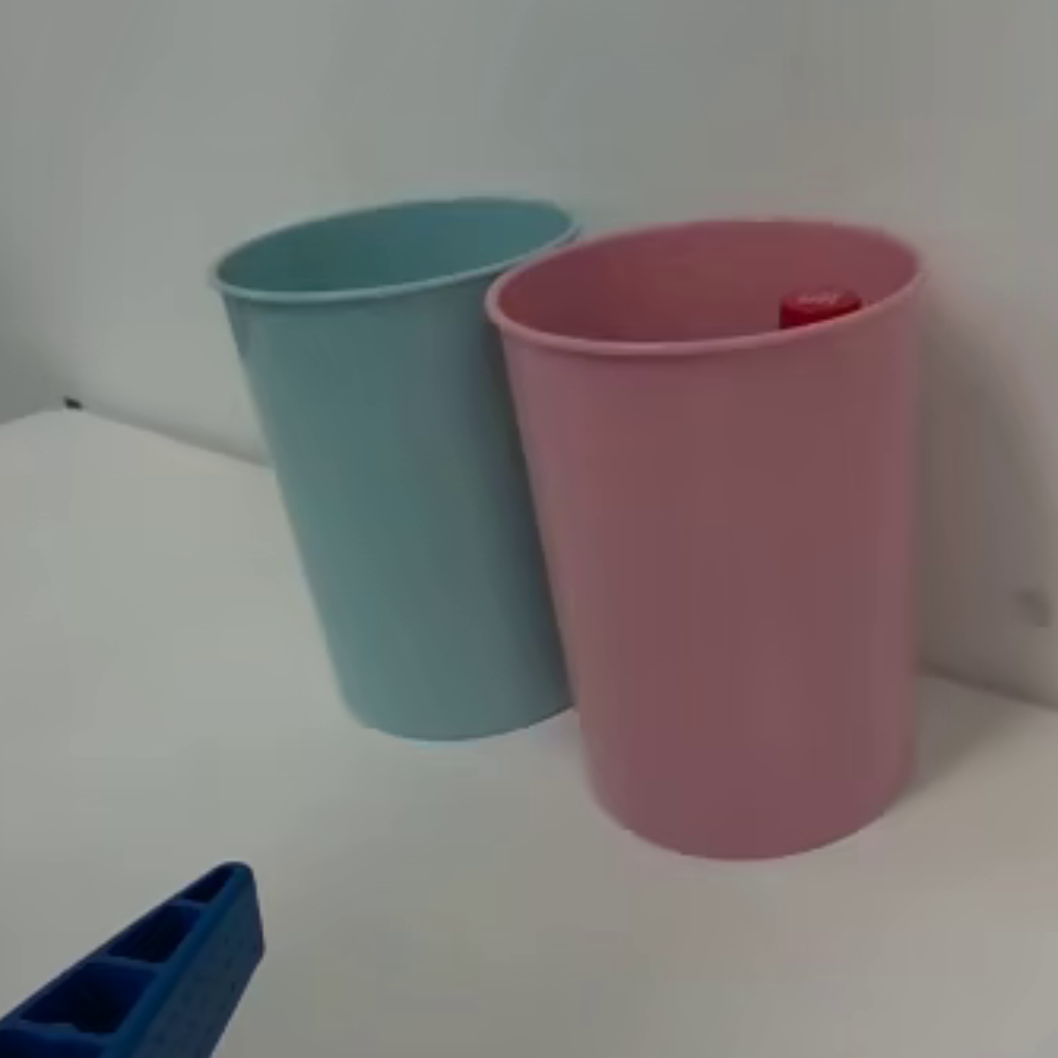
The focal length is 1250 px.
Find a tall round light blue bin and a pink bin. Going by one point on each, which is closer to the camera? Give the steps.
Tall round light blue bin: at (381, 388), depth ≈ 50.0 cm
Pink bin: at (730, 543), depth ≈ 43.5 cm
Comparison: 43.5 < 50.0
Answer: pink bin
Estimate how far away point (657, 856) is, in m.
0.50
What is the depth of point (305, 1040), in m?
0.43
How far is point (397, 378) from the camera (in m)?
0.50
